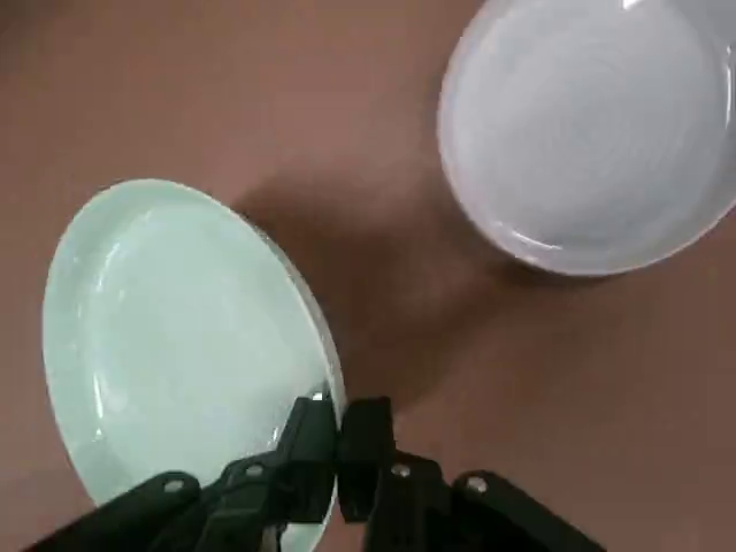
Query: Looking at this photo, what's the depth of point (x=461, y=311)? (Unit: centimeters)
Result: about 30.3cm
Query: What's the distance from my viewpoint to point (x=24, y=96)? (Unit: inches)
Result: about 12.5in
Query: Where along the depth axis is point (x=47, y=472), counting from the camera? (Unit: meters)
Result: about 0.375m
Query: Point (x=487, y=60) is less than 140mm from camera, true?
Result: no
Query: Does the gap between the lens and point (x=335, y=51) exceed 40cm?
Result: no
